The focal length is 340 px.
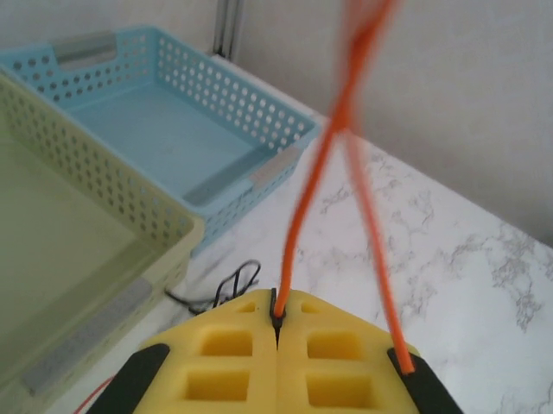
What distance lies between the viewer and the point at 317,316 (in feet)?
0.249

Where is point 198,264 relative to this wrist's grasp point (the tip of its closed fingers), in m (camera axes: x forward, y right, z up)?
(0.235, -0.076, -0.027)

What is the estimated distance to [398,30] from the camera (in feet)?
1.654

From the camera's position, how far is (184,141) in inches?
17.33

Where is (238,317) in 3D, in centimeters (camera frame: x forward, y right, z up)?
(7.5, -0.8, -2.5)

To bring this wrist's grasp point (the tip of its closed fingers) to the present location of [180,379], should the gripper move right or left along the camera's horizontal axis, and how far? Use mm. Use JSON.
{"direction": "left", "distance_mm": 18}

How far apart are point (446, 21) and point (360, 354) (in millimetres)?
541

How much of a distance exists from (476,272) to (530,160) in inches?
8.67

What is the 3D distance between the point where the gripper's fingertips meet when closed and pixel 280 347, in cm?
2.9

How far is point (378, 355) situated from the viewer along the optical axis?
0.063 m

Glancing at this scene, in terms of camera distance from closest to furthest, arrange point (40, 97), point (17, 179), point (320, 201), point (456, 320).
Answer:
point (40, 97) → point (17, 179) → point (456, 320) → point (320, 201)

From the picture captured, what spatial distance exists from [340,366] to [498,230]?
526 mm

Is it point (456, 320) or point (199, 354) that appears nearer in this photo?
point (199, 354)

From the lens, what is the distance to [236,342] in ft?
0.240

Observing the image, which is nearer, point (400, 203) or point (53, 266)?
point (53, 266)

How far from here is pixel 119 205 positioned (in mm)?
316

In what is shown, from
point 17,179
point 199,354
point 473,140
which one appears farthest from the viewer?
point 473,140

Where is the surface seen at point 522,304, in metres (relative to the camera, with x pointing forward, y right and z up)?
(0.400, 0.297, -0.117)

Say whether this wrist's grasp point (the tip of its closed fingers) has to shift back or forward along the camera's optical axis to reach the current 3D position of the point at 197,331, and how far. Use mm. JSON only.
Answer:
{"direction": "back", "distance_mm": 25}

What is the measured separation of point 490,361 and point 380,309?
0.120m

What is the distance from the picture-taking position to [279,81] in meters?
0.661

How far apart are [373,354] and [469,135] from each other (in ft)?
1.860

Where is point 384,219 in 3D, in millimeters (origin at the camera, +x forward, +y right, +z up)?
(439, 142, -17)

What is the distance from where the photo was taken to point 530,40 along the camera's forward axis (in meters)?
0.430

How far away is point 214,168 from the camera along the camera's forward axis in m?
0.421

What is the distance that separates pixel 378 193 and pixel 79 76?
16.32 inches

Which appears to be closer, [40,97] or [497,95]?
[40,97]
